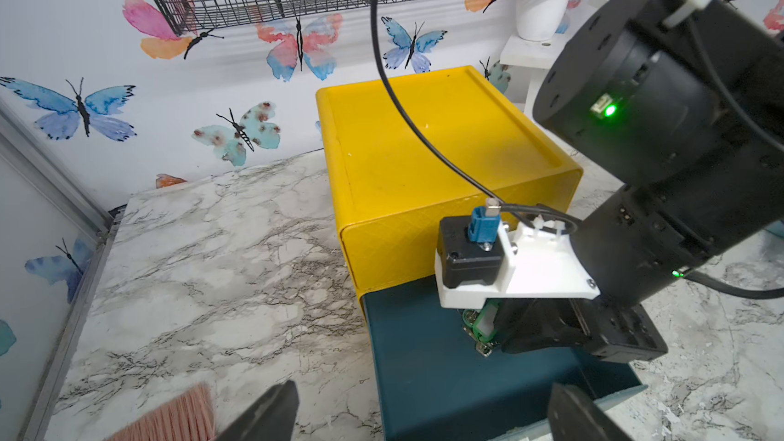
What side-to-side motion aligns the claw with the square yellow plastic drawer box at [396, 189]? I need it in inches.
left by 0.7 inches

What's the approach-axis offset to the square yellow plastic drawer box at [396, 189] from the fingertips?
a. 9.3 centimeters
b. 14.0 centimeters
b. 14.0 centimeters

